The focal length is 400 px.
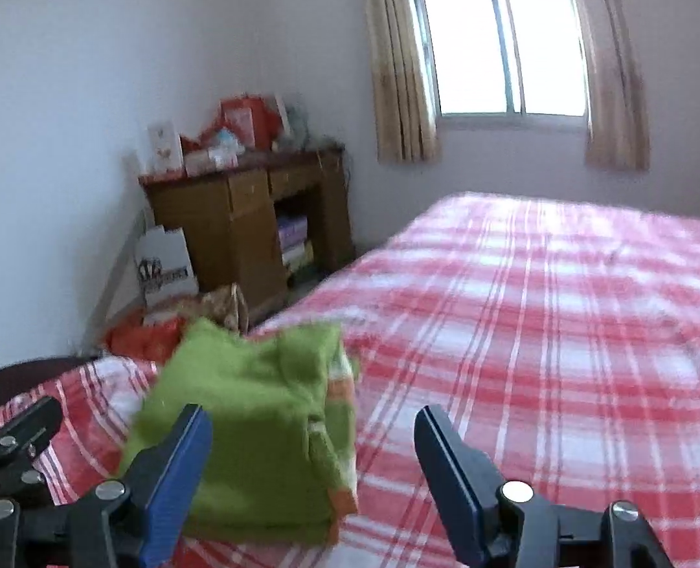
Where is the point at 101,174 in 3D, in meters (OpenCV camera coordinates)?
(-1.122, -0.525, 1.531)

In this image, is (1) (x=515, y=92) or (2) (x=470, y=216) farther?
(1) (x=515, y=92)

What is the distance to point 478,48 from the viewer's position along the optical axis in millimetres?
1971

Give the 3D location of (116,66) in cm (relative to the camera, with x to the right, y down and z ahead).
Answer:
(-110.1, -109.8, 149.8)

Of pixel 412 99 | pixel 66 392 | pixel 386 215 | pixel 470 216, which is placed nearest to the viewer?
pixel 66 392

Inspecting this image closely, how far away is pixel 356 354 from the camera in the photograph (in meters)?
0.444

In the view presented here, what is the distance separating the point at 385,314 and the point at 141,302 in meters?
1.631

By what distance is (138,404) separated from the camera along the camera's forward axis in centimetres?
30.5

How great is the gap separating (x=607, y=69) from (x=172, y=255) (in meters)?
2.438

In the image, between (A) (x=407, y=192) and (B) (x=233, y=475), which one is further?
(A) (x=407, y=192)

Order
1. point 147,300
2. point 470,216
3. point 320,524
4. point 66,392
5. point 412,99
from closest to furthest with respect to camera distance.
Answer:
point 320,524 < point 66,392 < point 470,216 < point 147,300 < point 412,99

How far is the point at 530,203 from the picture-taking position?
4.399ft

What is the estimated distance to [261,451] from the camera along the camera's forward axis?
8.85 inches

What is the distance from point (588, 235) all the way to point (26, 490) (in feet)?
3.665

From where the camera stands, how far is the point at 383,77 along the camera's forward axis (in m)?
2.099

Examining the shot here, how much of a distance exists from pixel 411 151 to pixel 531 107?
2.546ft

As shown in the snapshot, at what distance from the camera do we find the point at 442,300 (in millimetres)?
573

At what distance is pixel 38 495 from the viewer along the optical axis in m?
0.076

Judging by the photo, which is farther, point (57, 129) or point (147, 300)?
point (147, 300)

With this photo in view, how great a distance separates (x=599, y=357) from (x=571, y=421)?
0.452ft

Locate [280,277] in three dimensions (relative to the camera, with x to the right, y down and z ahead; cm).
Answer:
(-34.4, -3.4, 195.5)

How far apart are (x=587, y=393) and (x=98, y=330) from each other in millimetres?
1844

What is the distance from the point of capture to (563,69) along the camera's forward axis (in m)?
1.806
